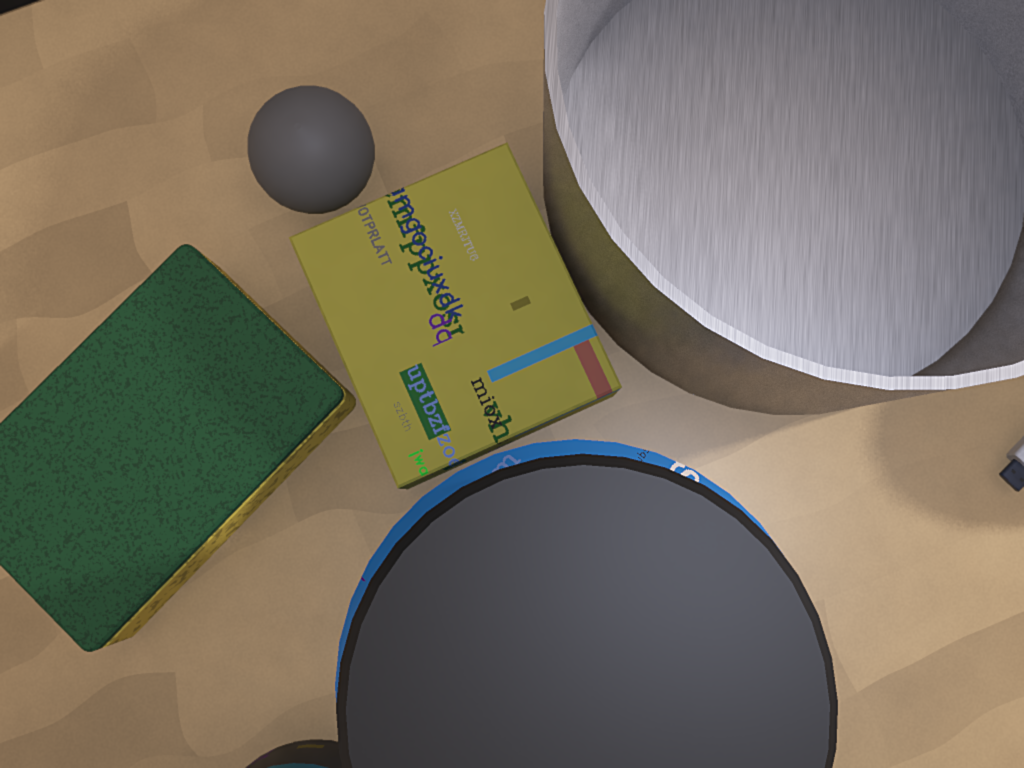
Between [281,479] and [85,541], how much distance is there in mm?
59

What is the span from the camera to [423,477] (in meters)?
0.281

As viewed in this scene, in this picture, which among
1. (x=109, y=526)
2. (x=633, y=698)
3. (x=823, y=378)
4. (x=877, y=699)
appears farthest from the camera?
(x=877, y=699)

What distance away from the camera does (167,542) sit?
0.902 feet

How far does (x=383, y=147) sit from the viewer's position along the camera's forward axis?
1.049 ft

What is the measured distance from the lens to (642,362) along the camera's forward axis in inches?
12.06

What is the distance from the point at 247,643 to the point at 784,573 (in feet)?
0.663

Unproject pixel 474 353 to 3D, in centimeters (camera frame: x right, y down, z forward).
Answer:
(-1.1, -0.9, 28.2)

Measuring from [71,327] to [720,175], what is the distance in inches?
8.76

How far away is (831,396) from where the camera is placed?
0.790 feet

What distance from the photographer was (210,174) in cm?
31.9

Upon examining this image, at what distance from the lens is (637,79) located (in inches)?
12.53

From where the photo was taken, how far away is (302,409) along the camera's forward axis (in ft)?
0.917

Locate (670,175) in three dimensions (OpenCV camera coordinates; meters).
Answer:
(0.053, -0.070, 0.314)

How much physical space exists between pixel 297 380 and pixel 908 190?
20.9 centimetres

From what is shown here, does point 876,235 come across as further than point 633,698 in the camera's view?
Yes

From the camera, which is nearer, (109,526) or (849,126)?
(109,526)
